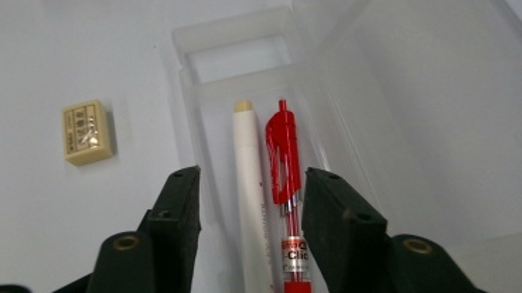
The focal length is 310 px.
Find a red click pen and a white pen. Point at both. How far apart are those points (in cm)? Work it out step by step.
Red click pen: at (285, 162), depth ≈ 15.3 cm
White pen: at (248, 169), depth ≈ 15.5 cm
Difference across the image ≈ 1.8 cm
Depth difference = 15.5 - 15.3 = 0.2 cm
Distance = √(difference across the image² + depth difference²) = √(1.8² + 0.2²) = 1.8 cm
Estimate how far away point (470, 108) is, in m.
0.168
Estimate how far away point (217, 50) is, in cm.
19.6
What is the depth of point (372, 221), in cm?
6.9
